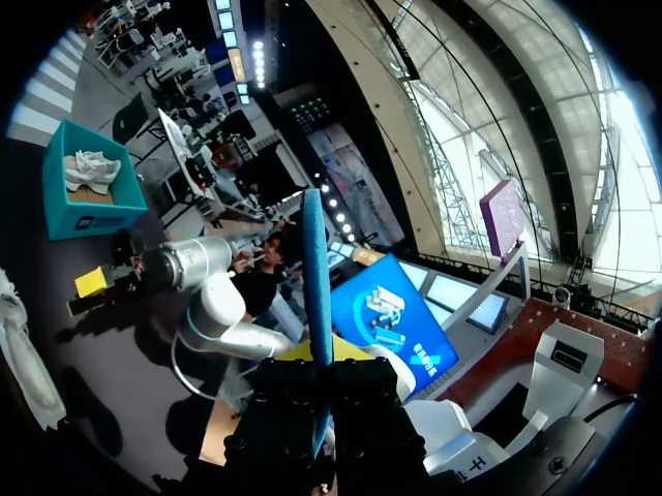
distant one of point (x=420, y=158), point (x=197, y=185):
point (x=420, y=158)
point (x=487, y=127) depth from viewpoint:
11 ft
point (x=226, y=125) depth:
17 ft
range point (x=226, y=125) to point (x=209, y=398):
22 ft
